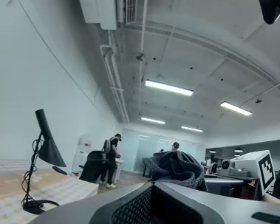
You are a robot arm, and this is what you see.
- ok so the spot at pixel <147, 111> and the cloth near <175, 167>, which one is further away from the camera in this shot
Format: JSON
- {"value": "spot at pixel <147, 111>"}
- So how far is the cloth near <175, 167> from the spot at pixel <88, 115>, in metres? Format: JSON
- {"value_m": 2.996}
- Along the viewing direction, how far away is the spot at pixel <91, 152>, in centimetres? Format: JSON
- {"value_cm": 133.1}
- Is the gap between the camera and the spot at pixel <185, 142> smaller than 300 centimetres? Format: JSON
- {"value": false}
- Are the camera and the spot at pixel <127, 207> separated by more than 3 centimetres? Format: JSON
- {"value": true}
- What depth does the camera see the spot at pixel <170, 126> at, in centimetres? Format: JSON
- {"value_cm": 573.9}
